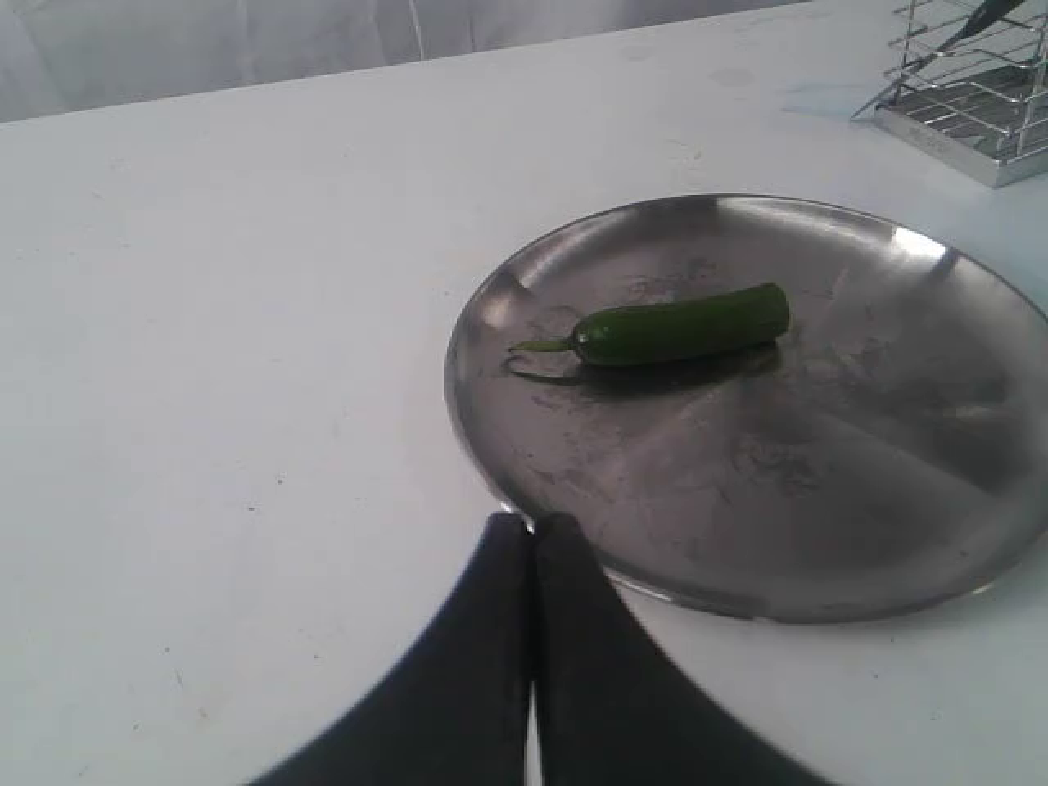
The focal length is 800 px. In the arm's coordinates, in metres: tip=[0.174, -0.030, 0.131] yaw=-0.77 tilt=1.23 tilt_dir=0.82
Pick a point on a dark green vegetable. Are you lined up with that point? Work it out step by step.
Dark green vegetable: at (682, 325)
Going straight down, the gripper lands: below the picture
Offset right in the picture ≈ 0.065 m
Offset up in the picture ≈ 0.213 m
Picture right, in the arm's axes = (cos(yaw), sin(yaw)) = (cos(-0.77), sin(-0.77)) = (0.718, -0.696)
Picture up, in the arm's axes = (-sin(yaw), cos(yaw)) = (0.696, 0.718)
Move = offset right × picture right + offset up × picture up = 0.065 × (0.718, -0.696) + 0.213 × (0.696, 0.718) = (0.195, 0.108) m
New position = tip + move = (0.174, -0.030) + (0.195, 0.108) = (0.369, 0.078) m
Distance to move = √(0.195² + 0.108²) = 0.223 m
Lined up (within 0.02 m)? 0.223 ≥ 0.02, so no
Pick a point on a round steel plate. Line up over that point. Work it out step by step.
Round steel plate: at (852, 490)
Going straight down, the gripper lands: below the picture
Offset right in the picture ≈ 0.117 m
Offset up in the picture ≈ 0.130 m
Picture right, in the arm's axes = (cos(yaw), sin(yaw)) = (cos(-0.77), sin(-0.77)) = (0.718, -0.696)
Picture up, in the arm's axes = (-sin(yaw), cos(yaw)) = (0.696, 0.718)
Move = offset right × picture right + offset up × picture up = 0.117 × (0.718, -0.696) + 0.130 × (0.696, 0.718) = (0.174, 0.012) m
New position = tip + move = (0.174, -0.030) + (0.174, 0.012) = (0.348, -0.018) m
Distance to move = √(0.174² + 0.012²) = 0.174 m
Lined up before moving (within 0.02 m)? 0.174 ≥ 0.02, so no
